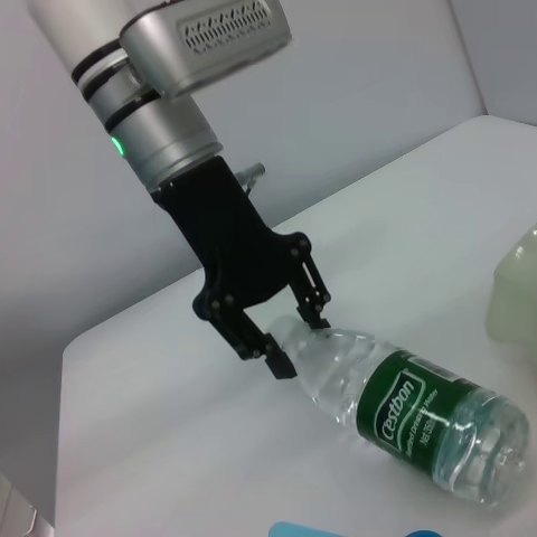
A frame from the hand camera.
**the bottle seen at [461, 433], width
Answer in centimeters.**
5.7

